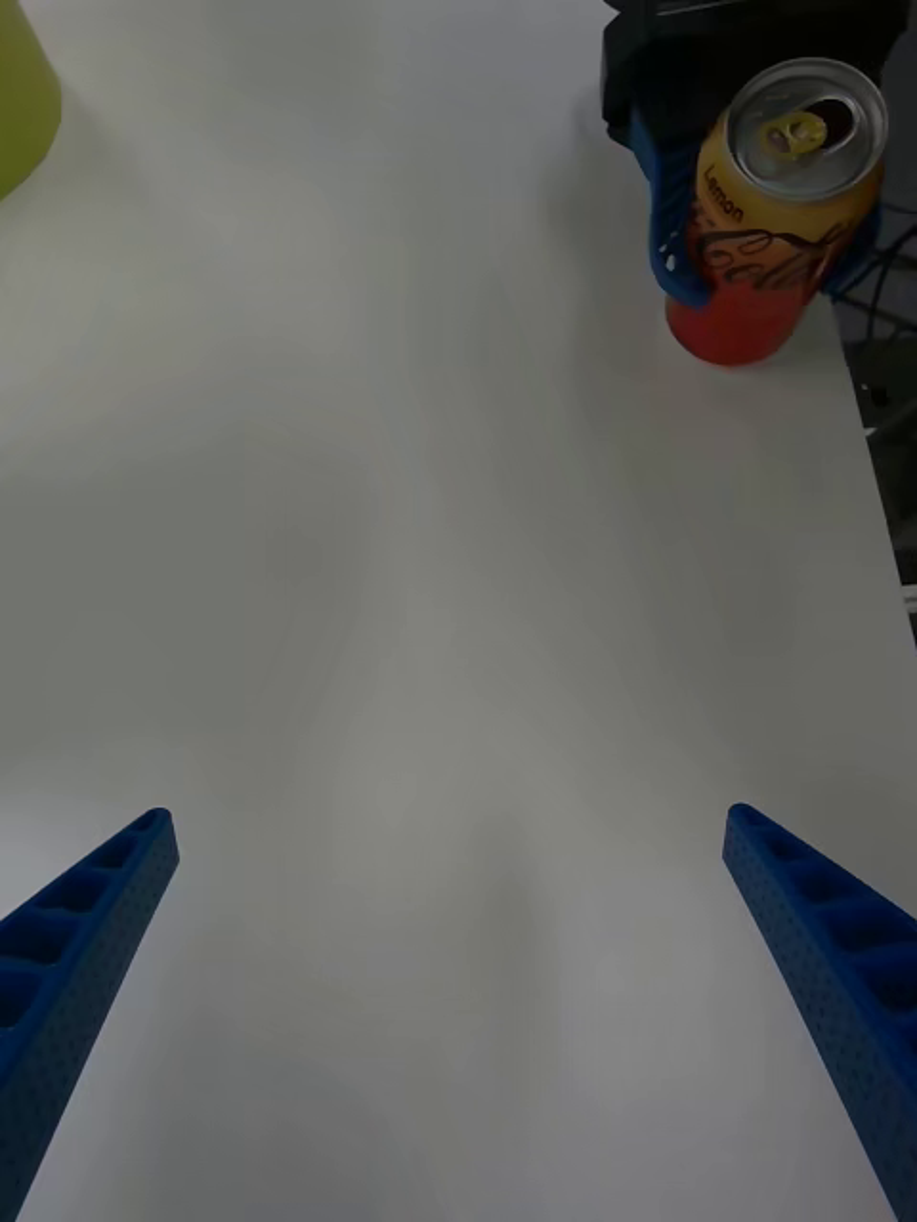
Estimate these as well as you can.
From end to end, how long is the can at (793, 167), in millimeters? 125 millimeters, roughly.
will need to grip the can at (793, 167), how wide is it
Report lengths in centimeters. It measures about 5.9 centimeters.
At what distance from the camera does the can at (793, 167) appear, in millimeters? It's roughly 239 millimeters from the lens.
